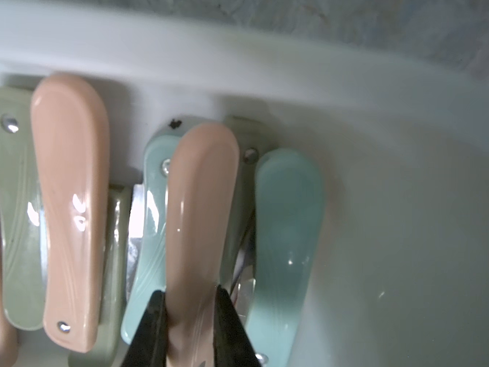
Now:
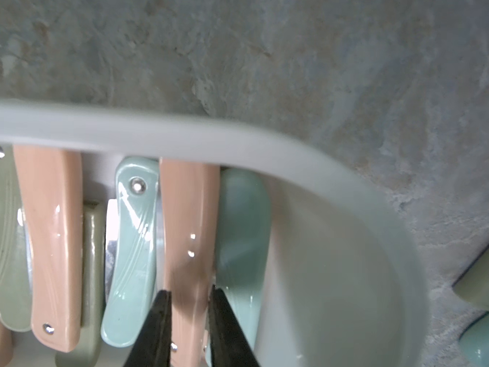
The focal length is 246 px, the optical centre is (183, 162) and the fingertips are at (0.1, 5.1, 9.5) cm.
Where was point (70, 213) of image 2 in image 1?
[95, 195]
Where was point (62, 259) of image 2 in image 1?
[83, 248]
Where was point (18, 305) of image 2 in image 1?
[28, 301]
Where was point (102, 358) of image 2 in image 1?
[119, 357]
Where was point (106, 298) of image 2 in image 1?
[128, 294]
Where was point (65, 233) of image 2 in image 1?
[88, 218]
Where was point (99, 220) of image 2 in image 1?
[125, 206]
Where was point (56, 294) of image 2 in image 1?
[75, 288]
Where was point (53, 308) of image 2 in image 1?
[70, 304]
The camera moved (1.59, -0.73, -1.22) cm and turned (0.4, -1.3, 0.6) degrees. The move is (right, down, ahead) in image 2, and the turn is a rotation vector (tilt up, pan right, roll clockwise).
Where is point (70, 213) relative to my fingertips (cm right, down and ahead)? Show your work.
In image 1: (95, 195)
Lens distortion: small
Corrected for the turn = (95, 195) rotated by (-0.4, 1.3, -0.6) degrees = (102, 197)
Disparity in x = 102 - 70 = 32 px
Pixels from centre = 102 - 183 = -81 px
Depth = (focal length * move right - pixels from centre * move ahead) / disparity = (246 * 1.59 - (-81) * (-1.22)) / 32 = (391.14 - 98.82) / 32 = 292.32 / 32 = 9.1 cm
Right of the camera = (x - centre x) * depth / focal length = (70 - 183) * 9.1 / 246 = -4.2 cm
Down from the camera = (y - centre y) * depth / focal length = (213 - 162) * 9.1 / 246 = 1.9 cm
Offset = (right, down, depth) - fingertips = (-4.2, 1.9, 9.1) - (0.1, 5.1, 9.5) = (-4.3, -3.2, -0.4) cm
If I closed now, would that point be between the fingertips? no
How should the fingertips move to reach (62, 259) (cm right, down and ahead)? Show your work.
In image 1: (83, 248)
Lens distortion: small
Corrected for the turn = (83, 248) rotated by (-0.4, 1.3, -0.6) degrees = (90, 250)
Disparity in x = 90 - 62 = 28 px
Pixels from centre = 90 - 183 = -93 px
Depth = (focal length * move right - pixels from centre * move ahead) / disparity = (246 * 1.59 - (-93) * (-1.22)) / 28 = (391.14 - 113.46) / 28 = 277.68 / 28 = 9.9 cm
Right of the camera ~ -4.9 cm
Down from the camera ~ 3.6 cm
Offset = (right, down, depth) - fingertips = (-4.9, 3.6, 9.9) - (0.1, 5.1, 9.5) = (-5.0, -1.5, 0.4) cm
If I closed now, would that point be between the fingertips? maybe
